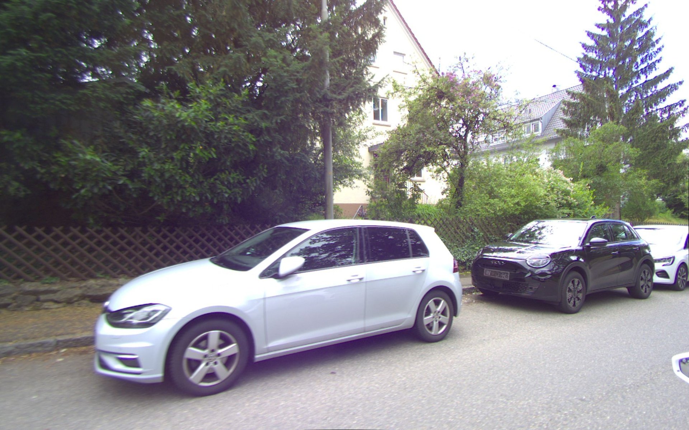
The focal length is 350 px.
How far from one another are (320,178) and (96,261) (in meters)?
4.25

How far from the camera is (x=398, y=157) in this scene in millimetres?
11501

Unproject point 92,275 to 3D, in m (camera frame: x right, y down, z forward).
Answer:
(-3.89, 0.86, 5.39)

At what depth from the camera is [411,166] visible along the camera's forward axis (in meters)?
12.7

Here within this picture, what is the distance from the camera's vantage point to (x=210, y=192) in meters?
5.84

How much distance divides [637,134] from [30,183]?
97.5ft

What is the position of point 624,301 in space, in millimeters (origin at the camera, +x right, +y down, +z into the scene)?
(5134, 1489, 6531)

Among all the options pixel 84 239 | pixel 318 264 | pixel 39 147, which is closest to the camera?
pixel 318 264

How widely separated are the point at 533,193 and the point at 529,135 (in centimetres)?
217

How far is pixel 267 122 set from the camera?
5812mm

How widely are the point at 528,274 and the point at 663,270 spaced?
4.55 meters

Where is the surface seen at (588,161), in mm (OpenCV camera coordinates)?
(10052, -2252, 14698)

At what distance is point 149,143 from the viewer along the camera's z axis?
543cm

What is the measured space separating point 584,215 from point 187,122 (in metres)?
12.9

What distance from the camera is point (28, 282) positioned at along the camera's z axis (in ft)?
16.1

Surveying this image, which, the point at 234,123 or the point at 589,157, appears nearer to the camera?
the point at 234,123

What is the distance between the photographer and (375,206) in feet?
38.3

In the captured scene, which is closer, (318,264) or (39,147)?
(318,264)

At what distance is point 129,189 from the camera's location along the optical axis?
17.3 ft

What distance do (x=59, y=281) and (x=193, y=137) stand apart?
9.04 ft

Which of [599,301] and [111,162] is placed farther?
[599,301]

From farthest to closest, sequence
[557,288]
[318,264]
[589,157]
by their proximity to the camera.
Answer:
[589,157]
[557,288]
[318,264]

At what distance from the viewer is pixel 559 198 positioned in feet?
34.6
